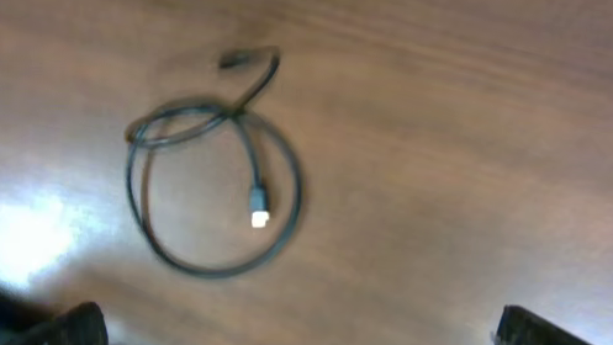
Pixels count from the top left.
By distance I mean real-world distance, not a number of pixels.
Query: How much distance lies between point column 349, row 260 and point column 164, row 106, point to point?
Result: ~21.0 cm
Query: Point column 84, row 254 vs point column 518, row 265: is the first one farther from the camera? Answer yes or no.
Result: Yes
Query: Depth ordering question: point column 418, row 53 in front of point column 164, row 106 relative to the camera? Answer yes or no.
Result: Yes
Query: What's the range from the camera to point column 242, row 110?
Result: ~34.0 cm
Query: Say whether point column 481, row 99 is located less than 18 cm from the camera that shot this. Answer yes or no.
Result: No
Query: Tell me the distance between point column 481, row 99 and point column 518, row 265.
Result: ~12.3 cm
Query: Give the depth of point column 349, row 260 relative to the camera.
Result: ~31.3 cm
